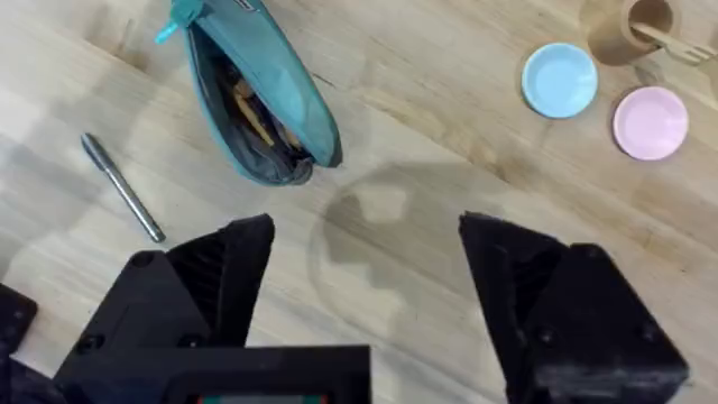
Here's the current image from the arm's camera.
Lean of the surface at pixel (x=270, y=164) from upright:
36°
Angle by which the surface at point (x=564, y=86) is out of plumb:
87°
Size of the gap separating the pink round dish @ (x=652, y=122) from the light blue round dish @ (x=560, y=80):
1.2 inches
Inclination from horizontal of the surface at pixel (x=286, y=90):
15°
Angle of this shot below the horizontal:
86°
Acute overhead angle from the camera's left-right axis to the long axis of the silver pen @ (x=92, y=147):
55°
